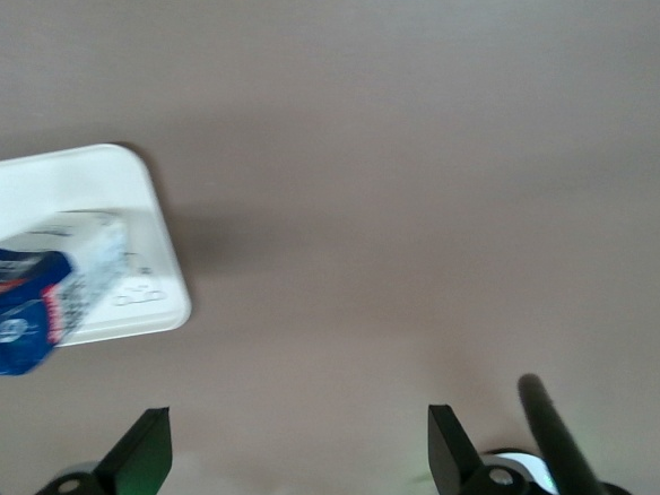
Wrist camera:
Would the spot at pixel x=193, y=191 be more than 0.9 m from the camera in this shot? Yes or no?
No.
Quick one: depth of the spot at pixel x=389, y=205, in m? Number only.
0.468
i need the depth for the spot at pixel x=497, y=20
(in m) Number only.
0.401
How much farther off is the spot at pixel x=132, y=365 than the spot at pixel x=329, y=156, in m? Number only.
0.094
Which is farther away in this picture, the spot at pixel x=279, y=467 or the spot at pixel x=80, y=341?
spot at pixel x=279, y=467
Estimate the real-world distance between the spot at pixel x=389, y=205 and the spot at pixel x=329, y=156. (in m) Number only.
0.083
